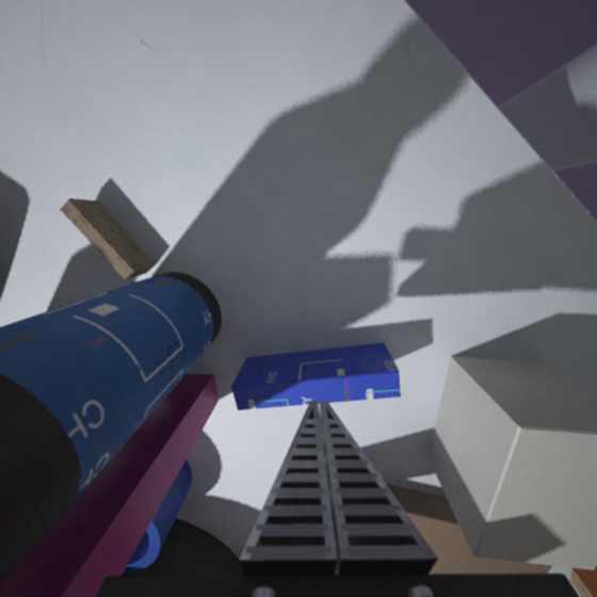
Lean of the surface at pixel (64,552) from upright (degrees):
0 degrees
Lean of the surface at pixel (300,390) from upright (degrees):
90 degrees
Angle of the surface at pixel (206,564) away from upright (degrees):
8 degrees
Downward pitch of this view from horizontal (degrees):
73 degrees
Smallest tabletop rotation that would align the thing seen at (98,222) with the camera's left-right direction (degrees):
53 degrees
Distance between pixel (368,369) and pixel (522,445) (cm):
7.4 cm
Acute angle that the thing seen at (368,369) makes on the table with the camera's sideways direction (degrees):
9 degrees
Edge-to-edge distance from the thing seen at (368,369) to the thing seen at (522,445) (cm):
4.2 cm
